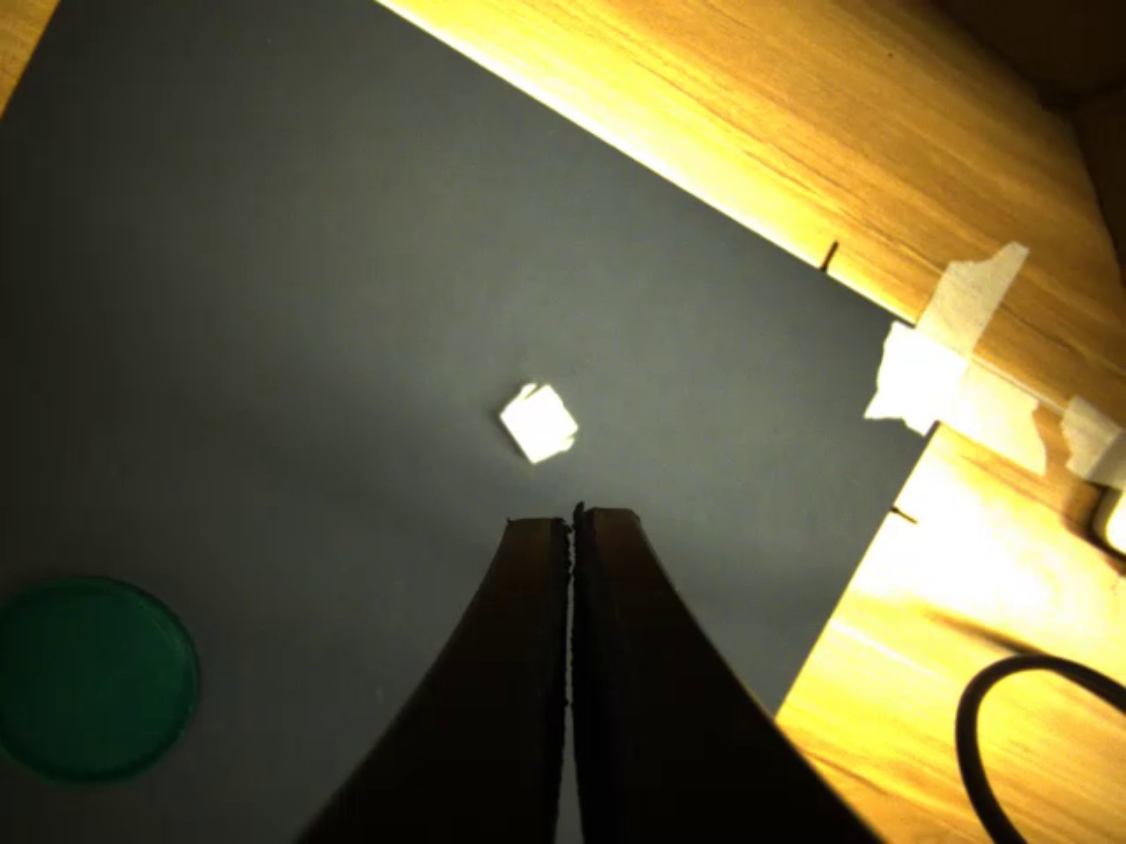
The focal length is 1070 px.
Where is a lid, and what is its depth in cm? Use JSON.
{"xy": [90, 681], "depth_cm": 36.8}
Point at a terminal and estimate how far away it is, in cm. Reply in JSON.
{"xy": [541, 424], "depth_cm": 38.1}
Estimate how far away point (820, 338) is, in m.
0.395
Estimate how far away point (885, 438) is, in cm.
40.1
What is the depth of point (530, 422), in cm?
38.1
